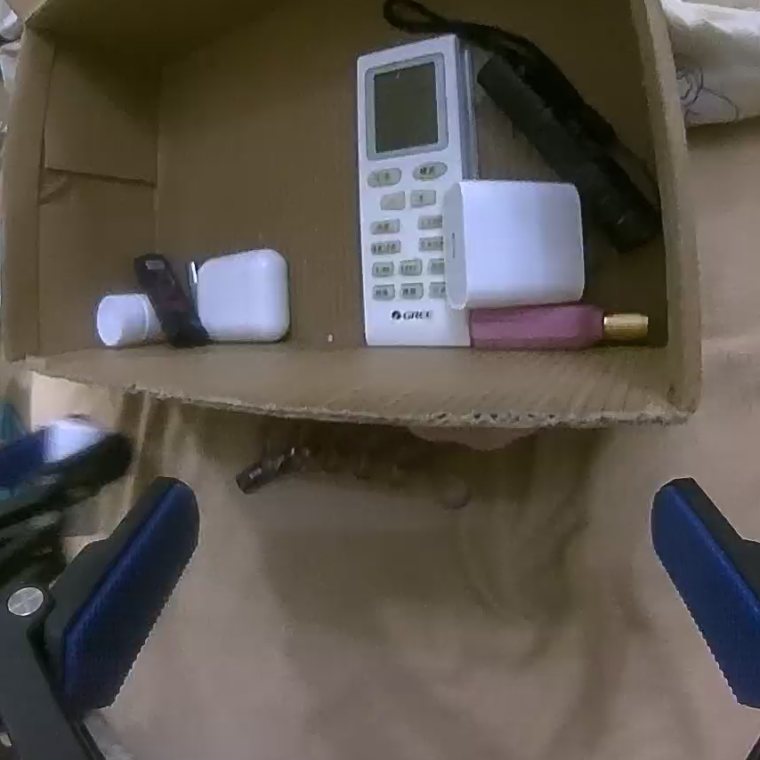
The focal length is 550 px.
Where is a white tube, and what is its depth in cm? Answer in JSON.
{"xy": [126, 319], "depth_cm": 24.3}
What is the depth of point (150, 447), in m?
0.267
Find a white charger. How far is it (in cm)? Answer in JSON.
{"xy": [516, 244], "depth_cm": 16.8}
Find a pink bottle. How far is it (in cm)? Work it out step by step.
Position in the image: (545, 327)
Edges: (470, 332), (649, 323)
Span in the image = √((649 - 470)² + (332 - 323)²) = 179 px
Real span ≈ 6.1 cm
Depth = focal length × real span / span in the image = 550 × 6.1 / 179 = 18.7 cm
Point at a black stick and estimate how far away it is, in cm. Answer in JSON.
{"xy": [170, 301], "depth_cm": 24.9}
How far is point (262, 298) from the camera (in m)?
0.236
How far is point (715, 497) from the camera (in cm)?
15.5
